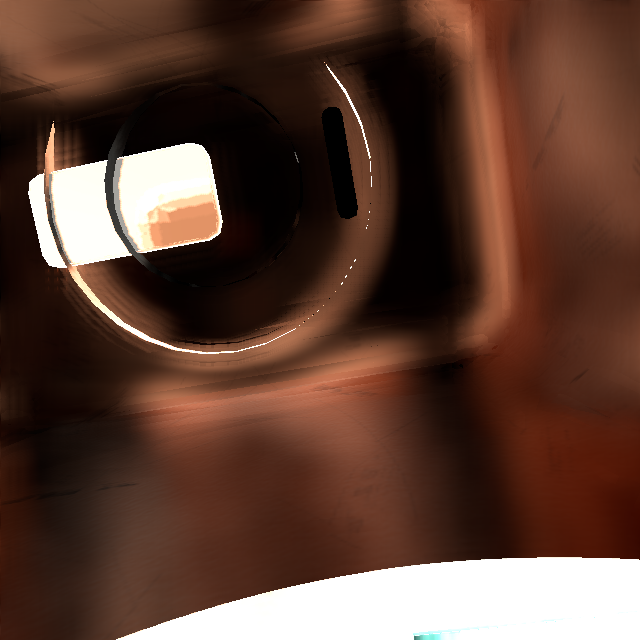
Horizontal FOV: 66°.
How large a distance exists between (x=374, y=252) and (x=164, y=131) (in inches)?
1.18

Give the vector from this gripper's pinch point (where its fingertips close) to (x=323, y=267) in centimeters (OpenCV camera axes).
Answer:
(0.2, -0.7, -9.8)

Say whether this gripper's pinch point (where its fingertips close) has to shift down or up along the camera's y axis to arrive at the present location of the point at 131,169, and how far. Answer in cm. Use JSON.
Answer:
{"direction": "up", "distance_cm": 1.9}

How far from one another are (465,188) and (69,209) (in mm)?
49

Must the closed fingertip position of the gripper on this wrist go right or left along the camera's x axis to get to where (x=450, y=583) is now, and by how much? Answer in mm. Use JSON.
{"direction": "right", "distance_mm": 18}

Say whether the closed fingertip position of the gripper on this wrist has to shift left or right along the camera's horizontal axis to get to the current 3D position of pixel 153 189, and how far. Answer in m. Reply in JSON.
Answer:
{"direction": "left", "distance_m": 0.019}

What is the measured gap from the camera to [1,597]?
2.1cm

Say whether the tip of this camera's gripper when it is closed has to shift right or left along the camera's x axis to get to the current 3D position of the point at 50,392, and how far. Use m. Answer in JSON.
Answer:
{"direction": "left", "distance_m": 0.034}

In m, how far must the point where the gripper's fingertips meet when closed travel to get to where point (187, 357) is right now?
0.098

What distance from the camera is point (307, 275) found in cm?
6.1

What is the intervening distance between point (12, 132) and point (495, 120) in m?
0.057

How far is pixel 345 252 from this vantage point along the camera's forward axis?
0.199ft

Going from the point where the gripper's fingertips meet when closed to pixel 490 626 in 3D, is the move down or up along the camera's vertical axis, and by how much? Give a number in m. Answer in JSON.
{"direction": "down", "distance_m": 0.035}

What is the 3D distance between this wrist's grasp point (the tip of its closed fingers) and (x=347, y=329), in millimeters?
99

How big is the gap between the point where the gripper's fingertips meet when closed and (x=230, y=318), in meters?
0.097

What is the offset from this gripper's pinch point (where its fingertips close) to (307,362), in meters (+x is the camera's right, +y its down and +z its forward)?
(0.000, 0.005, -0.100)

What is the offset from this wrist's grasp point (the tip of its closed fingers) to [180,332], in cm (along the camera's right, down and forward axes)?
(-1.7, 0.1, -9.6)

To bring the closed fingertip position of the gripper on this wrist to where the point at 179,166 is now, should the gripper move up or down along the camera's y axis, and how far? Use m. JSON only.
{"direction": "up", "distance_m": 0.020}

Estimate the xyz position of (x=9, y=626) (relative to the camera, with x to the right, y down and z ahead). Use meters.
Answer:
(-0.011, 0.011, 0.018)

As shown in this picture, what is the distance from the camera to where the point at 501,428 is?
0.033 metres
